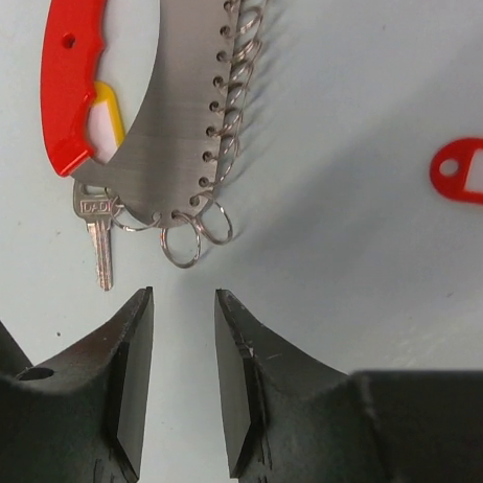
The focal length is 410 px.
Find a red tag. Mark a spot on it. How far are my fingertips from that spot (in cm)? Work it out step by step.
Where the fingertips would meet: pixel (183, 299), depth: about 14.9 cm
Red tag: pixel (480, 171), depth: about 13.9 cm
Ahead = object depth - fingertip depth = 13.9 - 14.9 = -1.0 cm
Right of the fingertips: about 10.2 cm
Down from the fingertips: about -4.5 cm
Distance = sqrt(ahead^2 + right^2 + down^2) = sqrt((-1.0)^2 + 10.2^2 + (-4.5)^2) = 11.2 cm
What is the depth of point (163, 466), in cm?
18.8
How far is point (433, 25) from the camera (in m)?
0.142
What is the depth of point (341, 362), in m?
0.158
